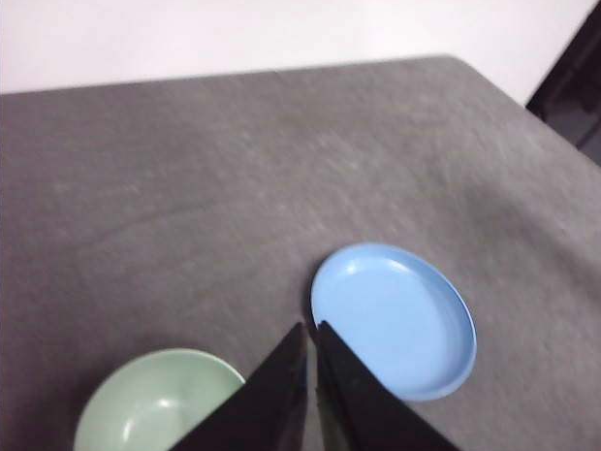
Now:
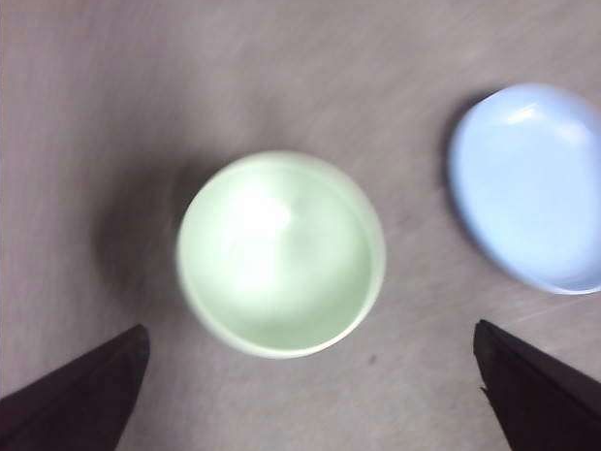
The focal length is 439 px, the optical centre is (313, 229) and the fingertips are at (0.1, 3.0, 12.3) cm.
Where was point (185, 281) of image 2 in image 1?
out of view
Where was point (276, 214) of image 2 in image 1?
[166, 405]
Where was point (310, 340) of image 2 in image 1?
out of view
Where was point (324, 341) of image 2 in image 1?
out of view
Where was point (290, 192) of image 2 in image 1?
[175, 382]
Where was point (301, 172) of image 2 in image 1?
[183, 363]
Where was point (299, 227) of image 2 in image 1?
[188, 411]
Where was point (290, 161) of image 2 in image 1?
[171, 356]
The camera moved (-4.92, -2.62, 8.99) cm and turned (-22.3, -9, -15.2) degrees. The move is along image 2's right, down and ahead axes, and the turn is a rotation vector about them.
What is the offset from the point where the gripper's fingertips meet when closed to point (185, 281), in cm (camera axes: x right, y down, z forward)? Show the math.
Match in image 1: out of view, so can't triangulate
Estimated depth ≈ 27.7 cm
Right of the camera = (x - centre x) × depth / focal length = (185 - 313) × 27.7 / 439 = -8.1 cm
Down from the camera = (y - centre y) × depth / focal length = (281 - 229) × 27.7 / 439 = 3.3 cm
From the fingertips = (right, down, depth) - fingertips = (-8.1, 3.3, 27.7) - (0.1, 3.0, 12.3) = (-8.2, 0.3, 15.4) cm
If I closed now, would that point be between the fingertips? no
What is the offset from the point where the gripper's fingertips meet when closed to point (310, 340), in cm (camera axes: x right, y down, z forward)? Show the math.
Match in image 1: out of view, so can't triangulate
Estimated depth ≈ 29.2 cm
Right of the camera = (x - centre x) × depth / focal length = (310 - 313) × 29.2 / 439 = -0.2 cm
Down from the camera = (y - centre y) × depth / focal length = (340 - 229) × 29.2 / 439 = 7.4 cm
From the fingertips = (right, down, depth) - fingertips = (-0.2, 7.4, 29.2) - (0.1, 3.0, 12.3) = (-0.3, 4.4, 16.9) cm
If I closed now, would that point be between the fingertips? no
